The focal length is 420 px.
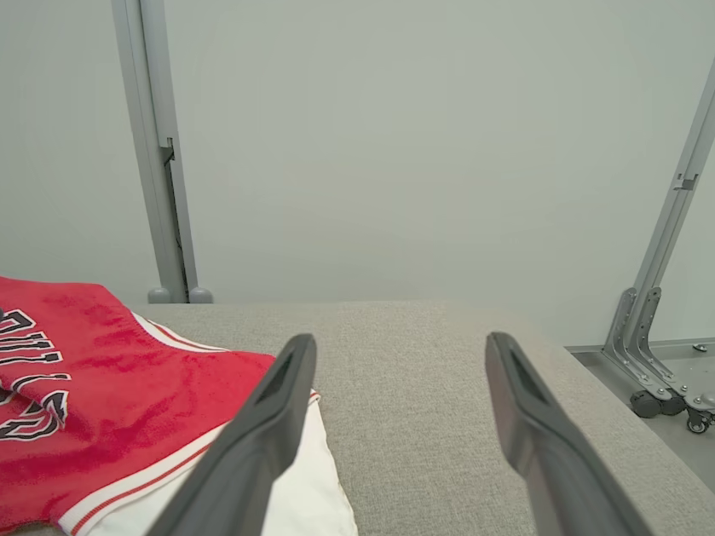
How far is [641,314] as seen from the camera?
97.8 centimetres

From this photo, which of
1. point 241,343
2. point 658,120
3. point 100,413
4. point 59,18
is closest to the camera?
point 100,413

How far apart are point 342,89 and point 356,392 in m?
0.566

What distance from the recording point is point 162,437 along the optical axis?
0.264m

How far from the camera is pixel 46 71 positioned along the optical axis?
2.216ft

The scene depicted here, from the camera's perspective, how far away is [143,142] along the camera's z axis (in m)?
0.730

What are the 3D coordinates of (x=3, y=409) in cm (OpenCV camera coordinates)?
(-23.8, 9.5, 28.6)

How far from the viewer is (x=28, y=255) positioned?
2.504 ft

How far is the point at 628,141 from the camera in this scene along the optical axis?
2.715ft

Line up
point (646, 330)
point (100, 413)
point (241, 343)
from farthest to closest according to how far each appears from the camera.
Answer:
point (646, 330), point (241, 343), point (100, 413)

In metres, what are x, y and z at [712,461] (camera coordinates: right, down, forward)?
(0.735, 0.399, 0.763)

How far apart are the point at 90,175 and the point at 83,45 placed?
0.191 meters

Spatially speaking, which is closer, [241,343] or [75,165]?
[241,343]

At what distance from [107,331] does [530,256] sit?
798mm

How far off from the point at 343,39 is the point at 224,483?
0.759 metres

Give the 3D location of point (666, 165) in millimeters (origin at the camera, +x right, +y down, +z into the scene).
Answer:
(659, -221, 857)

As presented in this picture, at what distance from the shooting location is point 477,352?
0.412 m

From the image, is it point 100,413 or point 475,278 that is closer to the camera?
point 100,413

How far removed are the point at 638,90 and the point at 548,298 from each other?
45.2 cm

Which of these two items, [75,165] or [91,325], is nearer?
[91,325]

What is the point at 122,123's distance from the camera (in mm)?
716

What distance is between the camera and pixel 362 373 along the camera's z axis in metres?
0.361

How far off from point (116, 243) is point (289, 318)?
479mm
